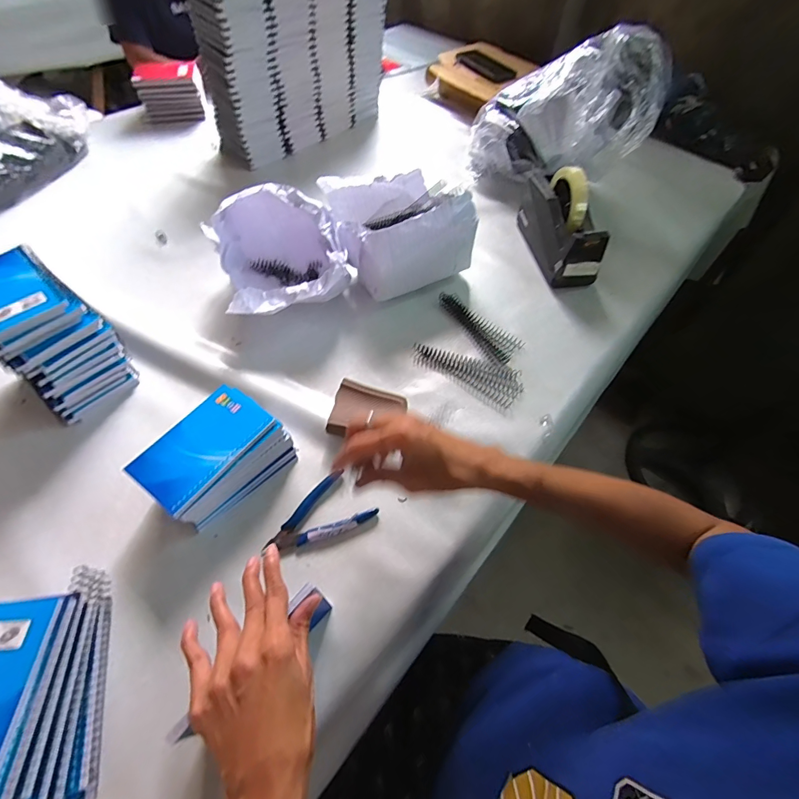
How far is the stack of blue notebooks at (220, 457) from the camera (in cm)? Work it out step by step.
Endpoints: (160, 506), (270, 413)
True span: about 15.9 cm
Apparent span = sqrt((270 - 160)^2 + (506 - 413)^2) = 144 px
Focal length: about 390 px
Distance from the camera = focal length * true span / apparent span = 390 * 15.9 / 144 = 43.1 cm
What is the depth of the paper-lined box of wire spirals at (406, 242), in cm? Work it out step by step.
Endpoints: (330, 212), (477, 212)
True span: about 23.8 cm
Apparent span = 477 - 330 = 147 px
Distance from the camera = focal length * true span / apparent span = 390 * 23.8 / 147 = 63.1 cm
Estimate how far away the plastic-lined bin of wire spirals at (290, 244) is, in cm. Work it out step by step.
Endpoints: (227, 309), (355, 270)
True span: about 20.1 cm
Apparent span = sqrt((355 - 227)^2 + (309 - 270)^2) = 134 px
Distance from the camera = focal length * true span / apparent span = 390 * 20.1 / 134 = 58.5 cm
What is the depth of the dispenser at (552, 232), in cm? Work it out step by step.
Endpoints: (531, 173), (590, 285)
True span: about 20.9 cm
Apparent span = sqrt((590 - 531)^2 + (285 - 173)^2) = 127 px
Distance from the camera = focal length * true span / apparent span = 390 * 20.9 / 127 = 64.2 cm
